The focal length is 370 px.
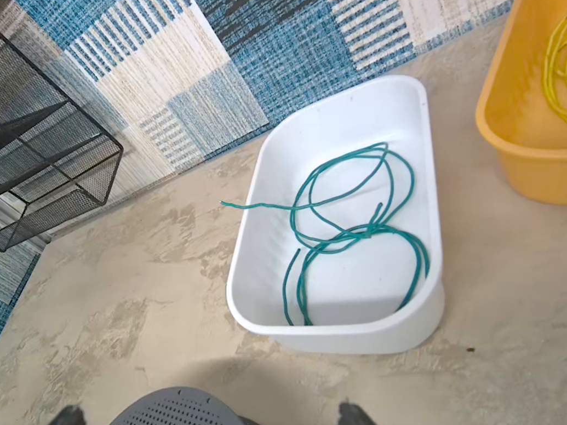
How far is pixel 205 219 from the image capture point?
0.511 m

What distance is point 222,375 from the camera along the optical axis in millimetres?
346

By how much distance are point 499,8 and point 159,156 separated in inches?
20.15

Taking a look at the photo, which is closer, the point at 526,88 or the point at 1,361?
the point at 526,88

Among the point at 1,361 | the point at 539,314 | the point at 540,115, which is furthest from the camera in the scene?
the point at 1,361

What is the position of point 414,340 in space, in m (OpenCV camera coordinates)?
(0.085, 0.082, 0.272)

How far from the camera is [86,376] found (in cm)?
43.6

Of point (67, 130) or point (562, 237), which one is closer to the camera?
point (562, 237)

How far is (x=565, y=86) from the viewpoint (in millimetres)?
362

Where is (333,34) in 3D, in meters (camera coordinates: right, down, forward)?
(0.058, -0.216, 0.508)

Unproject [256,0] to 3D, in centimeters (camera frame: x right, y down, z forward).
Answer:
(-3.9, -25.1, 47.7)

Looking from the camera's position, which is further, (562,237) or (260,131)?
(260,131)

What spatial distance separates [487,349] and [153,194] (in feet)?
1.743

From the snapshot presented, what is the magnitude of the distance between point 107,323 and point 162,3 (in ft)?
1.366

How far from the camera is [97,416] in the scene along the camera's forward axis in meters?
0.387

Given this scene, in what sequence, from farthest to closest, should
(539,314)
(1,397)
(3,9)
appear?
(1,397) > (3,9) > (539,314)

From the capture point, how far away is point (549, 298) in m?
0.274

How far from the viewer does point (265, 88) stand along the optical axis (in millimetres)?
558

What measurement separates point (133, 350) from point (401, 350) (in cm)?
30.6

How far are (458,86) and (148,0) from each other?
384 mm

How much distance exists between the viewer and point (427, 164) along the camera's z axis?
0.294 metres

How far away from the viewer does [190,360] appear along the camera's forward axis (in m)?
0.375

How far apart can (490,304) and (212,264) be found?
277 millimetres
